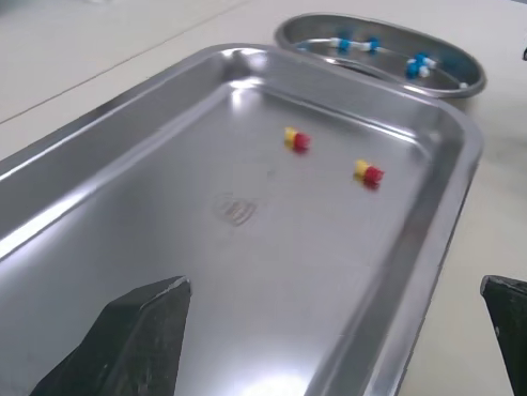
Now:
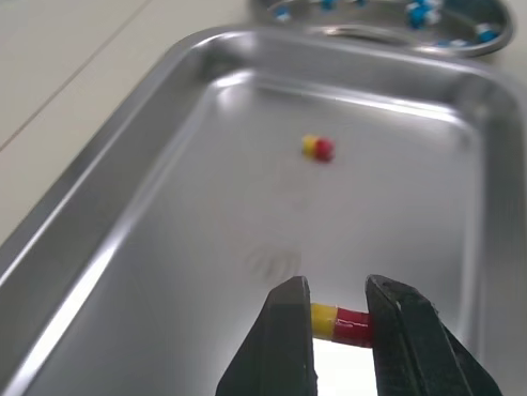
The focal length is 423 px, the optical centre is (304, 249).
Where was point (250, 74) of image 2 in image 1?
[260, 82]
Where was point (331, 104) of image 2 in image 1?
[318, 114]
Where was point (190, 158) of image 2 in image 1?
[195, 130]
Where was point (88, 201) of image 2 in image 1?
[106, 133]
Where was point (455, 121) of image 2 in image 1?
[414, 142]
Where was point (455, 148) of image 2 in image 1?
[407, 159]
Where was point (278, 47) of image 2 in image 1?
[286, 65]
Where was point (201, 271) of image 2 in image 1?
[177, 201]
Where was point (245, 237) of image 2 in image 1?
[218, 186]
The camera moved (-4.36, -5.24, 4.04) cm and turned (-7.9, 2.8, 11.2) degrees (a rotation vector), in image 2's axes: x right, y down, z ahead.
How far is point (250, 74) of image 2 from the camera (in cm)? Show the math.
Match in image 1: (260, 82)
Lens distortion: small
Corrected for the turn = (260, 82) rotated by (7.9, -2.8, -11.2) degrees = (195, 24)
Parallax in x = 195 - 250 = -55 px
Pixels from centre = 195 - 304 = -109 px
Depth = (focal length · move right - pixels from centre · move ahead) / parallax = (423 · (-4.36) - (-109) · 4.04) / (-55) = (-1844.28 - (-440.36)) / (-55) = -1403.92 / (-55) = 25.5 cm
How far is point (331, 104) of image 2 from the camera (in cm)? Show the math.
Match in image 1: (318, 114)
Lens distortion: small
Corrected for the turn = (318, 114) rotated by (7.9, -2.8, -11.2) degrees = (264, 48)
Parallax in x = 264 - 331 = -67 px
Pixels from centre = 264 - 304 = -40 px
Depth = (focal length · move right - pixels from centre · move ahead) / parallax = (423 · (-4.36) - (-40) · 4.04) / (-67) = (-1844.28 - (-161.6)) / (-67) = -1682.68 / (-67) = 25.1 cm
